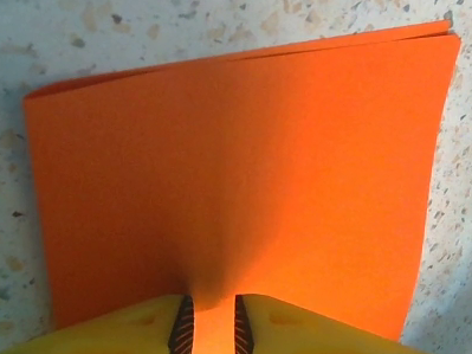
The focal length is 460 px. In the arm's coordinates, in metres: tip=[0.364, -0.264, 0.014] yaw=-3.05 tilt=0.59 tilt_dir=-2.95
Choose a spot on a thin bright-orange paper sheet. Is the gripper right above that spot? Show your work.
Thin bright-orange paper sheet: pixel (266, 171)
Where the gripper would land: (205, 308)
Gap right in the image ≈ 0.014 m
Gap up in the image ≈ 0.029 m
Image right, in the arm's axes = (cos(yaw), sin(yaw)) = (cos(-3.05), sin(-3.05)) = (-0.996, -0.091)
Image up, in the arm's axes = (-sin(yaw), cos(yaw)) = (0.091, -0.996)
Move = gap right × image right + gap up × image up = 0.014 × (-0.996, -0.091) + 0.029 × (0.091, -0.996) = (-0.011, -0.030) m
Goal = tip + move = (0.364, -0.264) + (-0.011, -0.030) = (0.353, -0.294) m
Length of the move = √((-0.011)² + (-0.030)²) = 0.032 m
Lined up (within 0.02 m)? 0.032 ≥ 0.02, so no
